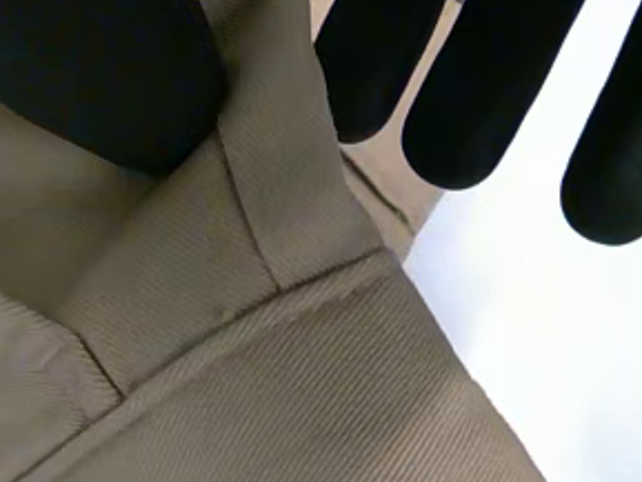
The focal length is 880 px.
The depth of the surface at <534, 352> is 26 cm.
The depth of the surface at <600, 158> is 12 cm.
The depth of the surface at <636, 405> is 27 cm.
